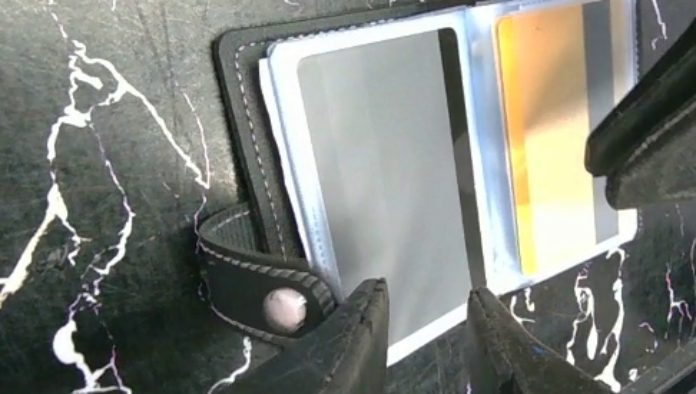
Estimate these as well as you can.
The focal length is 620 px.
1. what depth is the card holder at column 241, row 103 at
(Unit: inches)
6.1 inches
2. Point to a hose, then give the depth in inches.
not in frame
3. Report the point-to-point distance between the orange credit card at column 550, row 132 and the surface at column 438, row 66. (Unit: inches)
1.9 inches
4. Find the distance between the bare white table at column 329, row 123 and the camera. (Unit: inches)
not in view
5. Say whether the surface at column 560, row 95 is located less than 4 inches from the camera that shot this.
no
